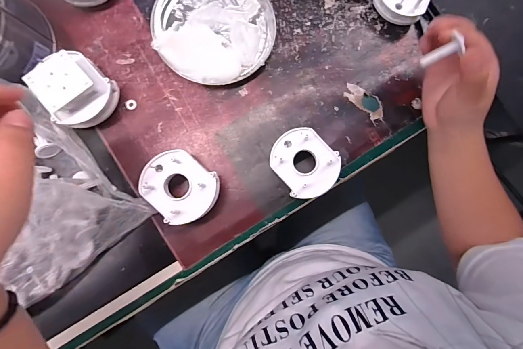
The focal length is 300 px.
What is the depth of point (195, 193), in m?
0.287
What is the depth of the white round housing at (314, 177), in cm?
31.4
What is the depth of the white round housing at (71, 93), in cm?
29.2
